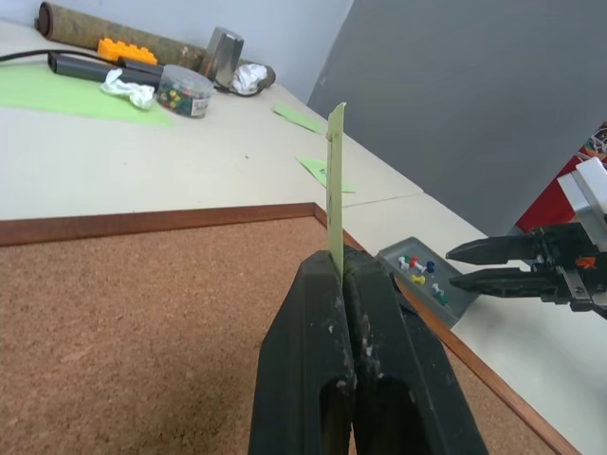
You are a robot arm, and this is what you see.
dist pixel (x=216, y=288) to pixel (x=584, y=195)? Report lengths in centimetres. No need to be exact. 27 centimetres
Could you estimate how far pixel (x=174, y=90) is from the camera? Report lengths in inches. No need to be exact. 17 inches
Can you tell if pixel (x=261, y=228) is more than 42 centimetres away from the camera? no
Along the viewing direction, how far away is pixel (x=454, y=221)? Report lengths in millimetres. 577 millimetres
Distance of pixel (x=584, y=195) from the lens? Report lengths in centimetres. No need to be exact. 27 centimetres
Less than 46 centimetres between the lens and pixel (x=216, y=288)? yes
